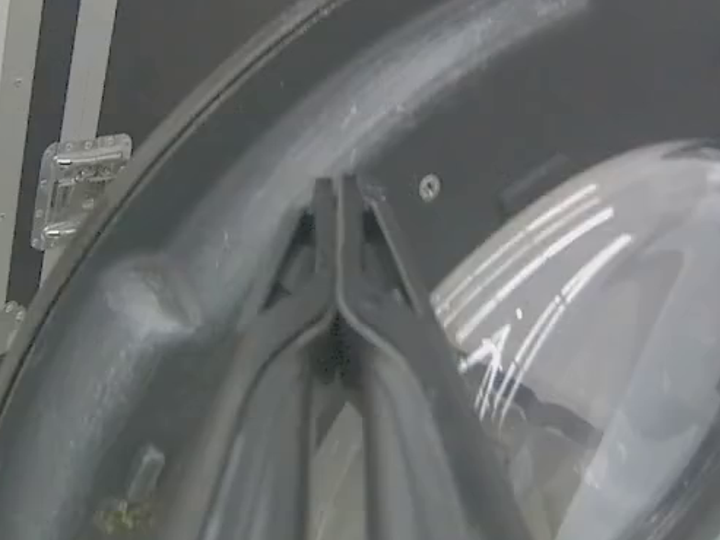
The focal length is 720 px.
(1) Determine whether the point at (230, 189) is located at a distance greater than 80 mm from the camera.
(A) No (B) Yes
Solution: B
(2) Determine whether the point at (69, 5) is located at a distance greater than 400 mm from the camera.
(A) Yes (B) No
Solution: A
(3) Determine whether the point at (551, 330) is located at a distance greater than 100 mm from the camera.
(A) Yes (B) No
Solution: A
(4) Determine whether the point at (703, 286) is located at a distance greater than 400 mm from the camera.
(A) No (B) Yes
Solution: A
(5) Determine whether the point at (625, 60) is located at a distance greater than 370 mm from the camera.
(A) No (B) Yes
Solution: A
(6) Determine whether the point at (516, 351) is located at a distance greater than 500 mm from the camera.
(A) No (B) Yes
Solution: A
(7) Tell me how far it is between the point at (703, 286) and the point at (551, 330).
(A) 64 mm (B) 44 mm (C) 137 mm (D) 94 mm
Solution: A
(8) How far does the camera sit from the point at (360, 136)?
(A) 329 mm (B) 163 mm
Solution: B
